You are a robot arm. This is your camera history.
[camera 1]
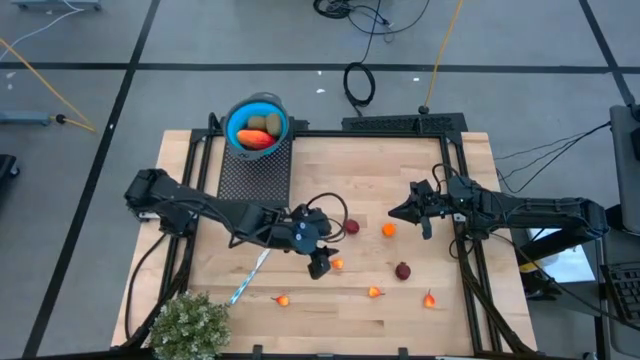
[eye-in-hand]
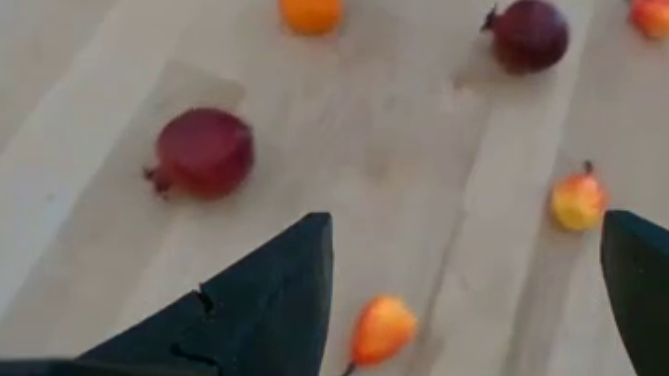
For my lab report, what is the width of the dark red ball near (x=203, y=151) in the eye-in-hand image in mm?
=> 47
